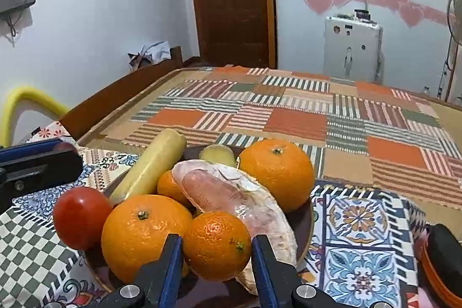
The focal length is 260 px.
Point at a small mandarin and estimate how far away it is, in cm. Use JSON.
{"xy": [218, 241], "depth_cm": 10.9}
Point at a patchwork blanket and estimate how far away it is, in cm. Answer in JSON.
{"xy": [306, 120], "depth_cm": 75.2}
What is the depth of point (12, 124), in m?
1.012
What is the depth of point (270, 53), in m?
1.842
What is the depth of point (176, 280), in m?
0.097
